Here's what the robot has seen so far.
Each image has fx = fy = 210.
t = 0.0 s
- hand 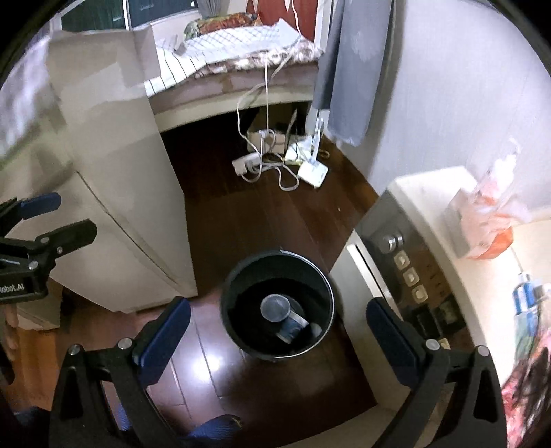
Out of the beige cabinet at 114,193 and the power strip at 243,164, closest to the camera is the beige cabinet.
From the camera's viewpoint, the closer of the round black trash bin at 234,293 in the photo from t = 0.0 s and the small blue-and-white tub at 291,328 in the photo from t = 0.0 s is the round black trash bin.
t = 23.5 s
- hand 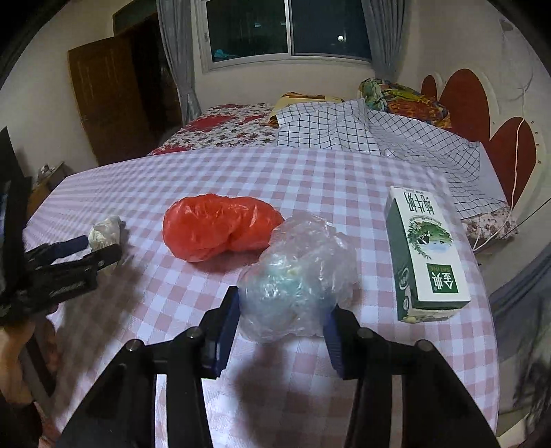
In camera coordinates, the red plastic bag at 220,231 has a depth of 14.7 cm.
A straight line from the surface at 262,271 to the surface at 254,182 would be 18.5 cm long.
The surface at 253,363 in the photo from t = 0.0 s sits 55.1 cm from the camera.
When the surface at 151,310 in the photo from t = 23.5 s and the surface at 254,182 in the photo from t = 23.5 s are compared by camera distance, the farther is the surface at 254,182 in the photo from t = 23.5 s.
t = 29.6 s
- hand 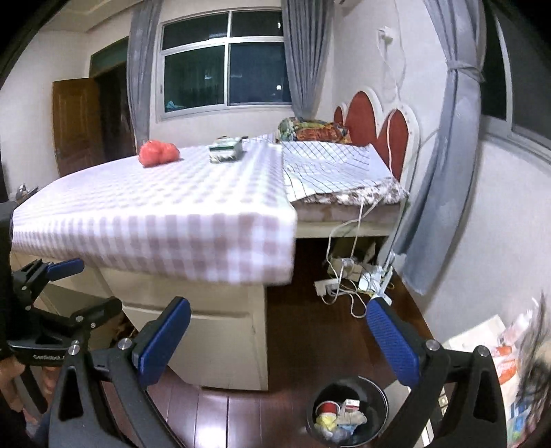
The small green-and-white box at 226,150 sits 40.4 cm from the camera.
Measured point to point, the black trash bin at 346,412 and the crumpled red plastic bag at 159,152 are 92.5 cm apart.
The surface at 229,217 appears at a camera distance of 22.4 cm.
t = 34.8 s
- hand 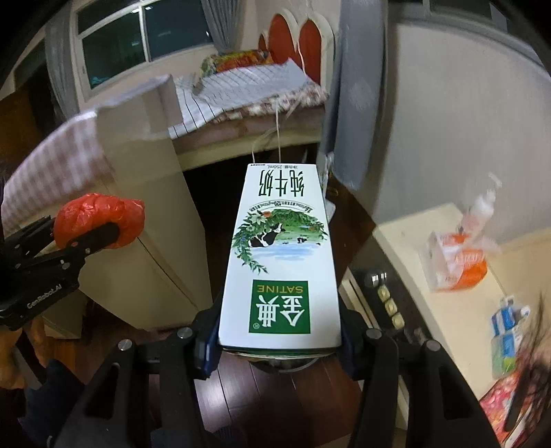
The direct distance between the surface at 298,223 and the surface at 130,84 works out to 270.3 cm.
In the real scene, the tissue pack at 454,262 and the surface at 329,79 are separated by 97.7 cm, point to point.
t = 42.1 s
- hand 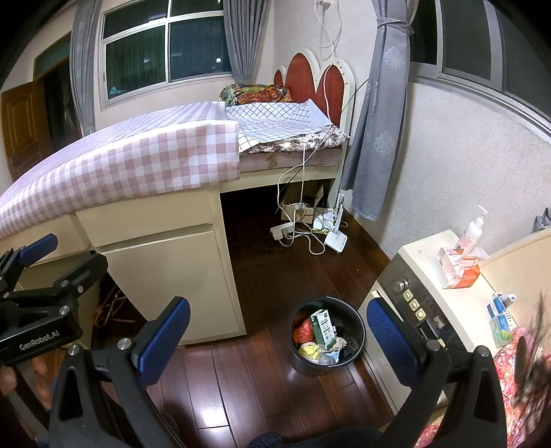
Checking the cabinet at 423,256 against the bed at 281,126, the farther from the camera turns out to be the bed.
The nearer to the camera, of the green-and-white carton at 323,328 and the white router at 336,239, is the green-and-white carton.
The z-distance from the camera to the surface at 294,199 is 131.1 cm.
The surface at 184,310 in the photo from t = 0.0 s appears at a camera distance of 9.7 cm.
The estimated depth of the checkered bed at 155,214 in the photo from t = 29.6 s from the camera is 22.0 cm.
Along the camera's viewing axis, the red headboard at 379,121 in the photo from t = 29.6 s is 111.0 cm out.
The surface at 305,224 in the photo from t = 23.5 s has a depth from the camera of 12.9 cm.
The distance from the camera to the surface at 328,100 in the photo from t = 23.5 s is 114.8 cm.
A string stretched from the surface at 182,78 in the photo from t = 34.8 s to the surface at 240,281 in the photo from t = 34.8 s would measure 159.1 cm.
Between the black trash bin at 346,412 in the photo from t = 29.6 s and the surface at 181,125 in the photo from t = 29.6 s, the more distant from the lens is the surface at 181,125 in the photo from t = 29.6 s.
